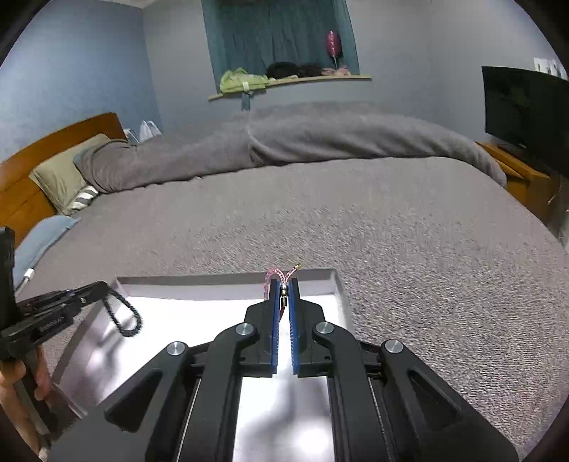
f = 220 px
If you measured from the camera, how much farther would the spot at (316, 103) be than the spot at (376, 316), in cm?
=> The spot at (316, 103) is farther by 86.8 cm.
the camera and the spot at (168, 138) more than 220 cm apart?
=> No.
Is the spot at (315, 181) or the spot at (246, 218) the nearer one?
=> The spot at (246, 218) is closer to the camera.
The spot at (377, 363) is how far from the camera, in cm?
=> Roughly 6.5 cm from the viewpoint.
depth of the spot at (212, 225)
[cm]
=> Roughly 38.0 cm.
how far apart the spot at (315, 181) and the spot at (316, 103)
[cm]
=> Just about 83.5 cm.
